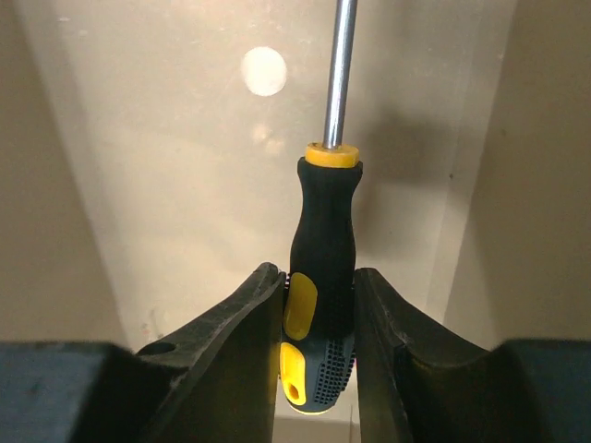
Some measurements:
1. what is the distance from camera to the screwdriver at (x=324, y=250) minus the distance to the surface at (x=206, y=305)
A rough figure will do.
Approximately -13 cm.
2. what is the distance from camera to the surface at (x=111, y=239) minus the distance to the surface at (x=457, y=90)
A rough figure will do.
Approximately 7 cm.
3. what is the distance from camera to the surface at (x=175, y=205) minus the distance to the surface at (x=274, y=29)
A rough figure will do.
Approximately 5 cm.
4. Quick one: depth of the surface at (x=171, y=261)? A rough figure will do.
Approximately 23 cm.
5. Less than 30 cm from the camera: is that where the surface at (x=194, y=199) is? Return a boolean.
True
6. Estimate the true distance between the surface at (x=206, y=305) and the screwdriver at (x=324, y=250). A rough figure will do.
Approximately 15 cm.
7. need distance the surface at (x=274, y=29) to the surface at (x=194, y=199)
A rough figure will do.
Approximately 9 cm.
